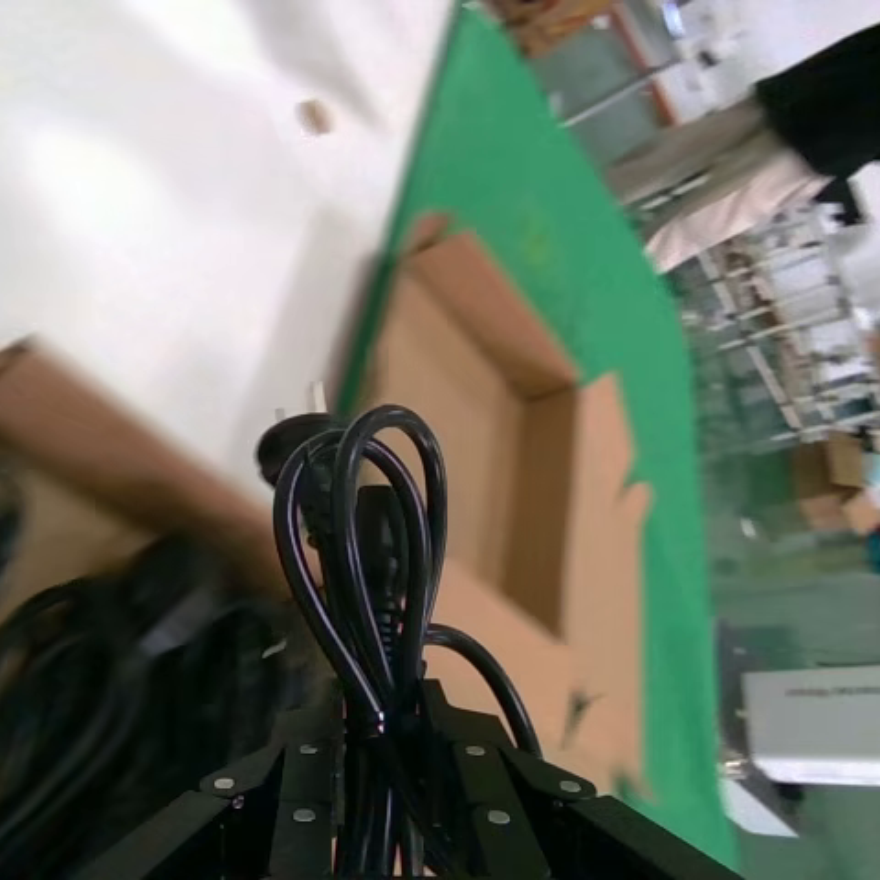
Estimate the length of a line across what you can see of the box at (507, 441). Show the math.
Real size: about 37.1 cm
Opposite edges: (441, 236), (617, 777)
Size in the image = sqrt((617 - 441)^2 + (777 - 236)^2) = 569 px
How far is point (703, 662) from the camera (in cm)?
75.0
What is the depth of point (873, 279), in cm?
469.7
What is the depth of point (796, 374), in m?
4.737
